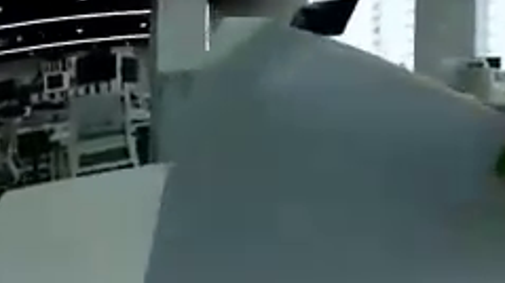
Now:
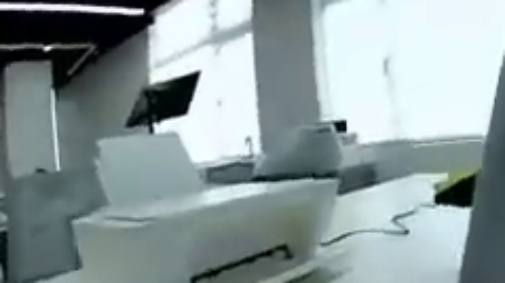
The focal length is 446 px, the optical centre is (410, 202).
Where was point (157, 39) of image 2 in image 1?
out of view
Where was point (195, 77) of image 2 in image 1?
[354, 0]
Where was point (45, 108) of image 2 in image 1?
[199, 19]
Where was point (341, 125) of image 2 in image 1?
[494, 62]
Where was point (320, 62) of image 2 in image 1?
[480, 0]
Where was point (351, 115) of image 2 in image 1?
out of view
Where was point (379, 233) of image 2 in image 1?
out of view
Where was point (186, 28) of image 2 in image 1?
out of view
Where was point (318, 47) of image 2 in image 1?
out of view
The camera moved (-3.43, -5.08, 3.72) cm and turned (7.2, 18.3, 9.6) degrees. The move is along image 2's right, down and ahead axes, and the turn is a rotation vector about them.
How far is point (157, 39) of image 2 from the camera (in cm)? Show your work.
In image 1: out of view, so can't triangulate
Depth by eye ≈ 394.7 cm
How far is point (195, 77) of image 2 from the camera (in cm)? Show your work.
In image 1: (354, 0)
Lens distortion: too large to triangulate
Depth by eye ≈ 266.4 cm
